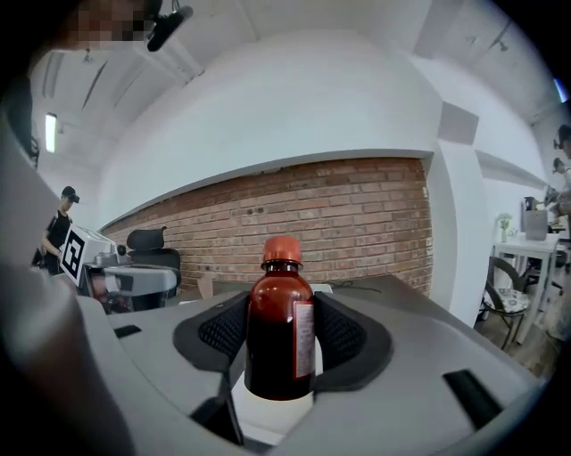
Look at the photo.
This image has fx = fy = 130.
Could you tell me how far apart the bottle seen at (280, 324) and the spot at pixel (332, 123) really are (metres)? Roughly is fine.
0.85 m
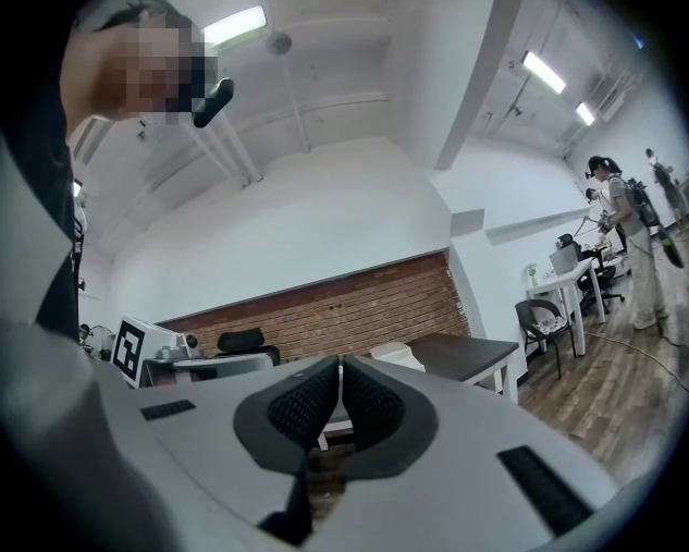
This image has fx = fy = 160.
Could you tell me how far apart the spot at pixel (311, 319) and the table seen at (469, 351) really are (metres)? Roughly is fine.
1.16 m
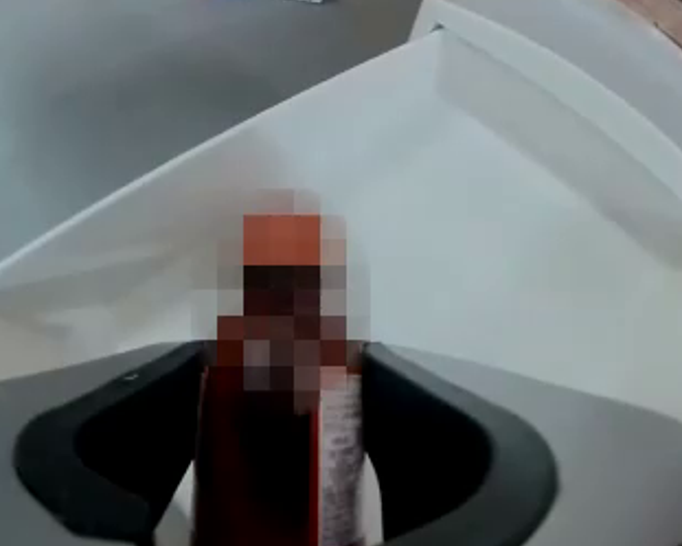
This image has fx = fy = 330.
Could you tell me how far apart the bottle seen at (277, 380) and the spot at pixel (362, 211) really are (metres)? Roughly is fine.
0.09 m
